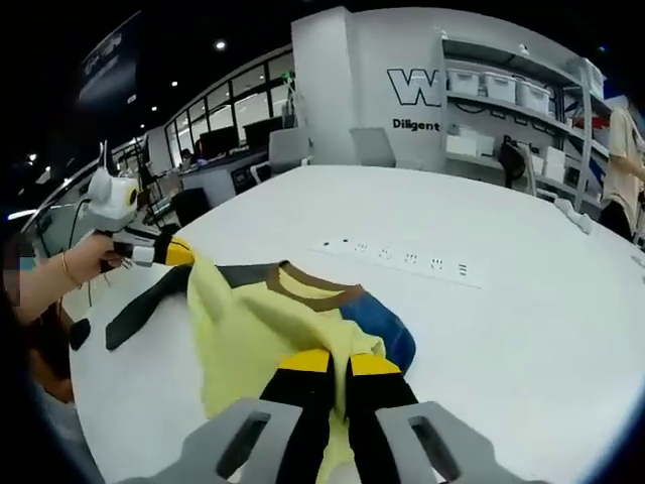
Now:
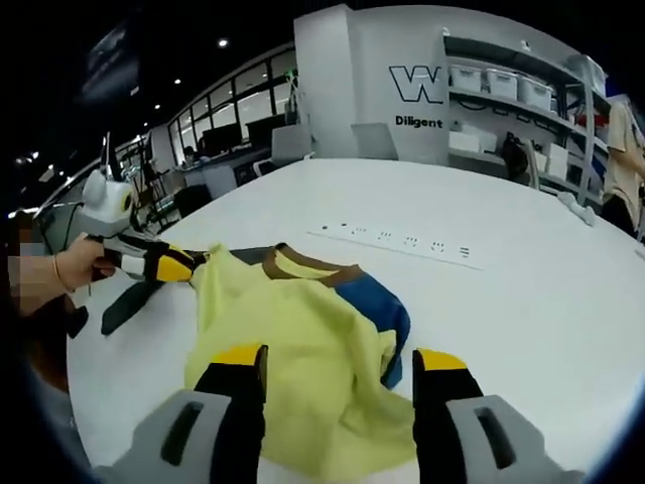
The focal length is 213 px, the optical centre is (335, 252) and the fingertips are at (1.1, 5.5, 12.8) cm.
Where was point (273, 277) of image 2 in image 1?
[278, 298]
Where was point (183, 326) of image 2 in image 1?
[187, 346]
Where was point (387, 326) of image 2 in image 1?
[392, 348]
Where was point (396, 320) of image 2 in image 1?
[401, 343]
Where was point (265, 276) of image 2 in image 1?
[270, 296]
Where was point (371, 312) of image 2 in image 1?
[376, 333]
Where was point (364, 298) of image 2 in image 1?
[368, 320]
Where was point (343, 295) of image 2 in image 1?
[348, 317]
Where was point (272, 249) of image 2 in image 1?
[275, 267]
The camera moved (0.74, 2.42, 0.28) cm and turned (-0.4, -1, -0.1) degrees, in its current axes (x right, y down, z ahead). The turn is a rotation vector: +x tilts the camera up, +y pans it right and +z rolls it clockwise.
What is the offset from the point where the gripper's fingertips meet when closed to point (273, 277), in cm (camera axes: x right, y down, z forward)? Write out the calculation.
Match in image 1: (278, 298)
Lens distortion: small
Corrected for the turn = (278, 298) rotated by (0.4, 1, 0.1) degrees = (282, 296)
Disparity in y = 296 - 277 = 19 px
Pixels from centre = 296 - 252 = 44 px
Depth = (focal length * move down - pixels from centre * move ahead) / disparity = (213 * 2.42 - 44 * 0.28) / 19 = (515.46 - 12.32) / 19 = 503.14 / 19 = 26.5 cm
Right of the camera: about -7.9 cm
Down from the camera: about 3.3 cm
From the fingertips = (right, down, depth) - fingertips = (-7.9, 3.3, 26.5) - (1.1, 5.5, 12.8) = (-9.0, -2.2, 13.7) cm
Between the fingers? no
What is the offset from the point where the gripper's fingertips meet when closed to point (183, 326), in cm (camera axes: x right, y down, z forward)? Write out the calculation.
Match in image 1: (187, 346)
Lens distortion: too large to triangulate
Depth by eye: about 20.1 cm
Right of the camera: about -18.6 cm
Down from the camera: about 9.0 cm
From the fingertips = (right, down, depth) - fingertips = (-18.6, 9.0, 20.1) - (1.1, 5.5, 12.8) = (-19.7, 3.5, 7.3) cm
Between the fingers? no
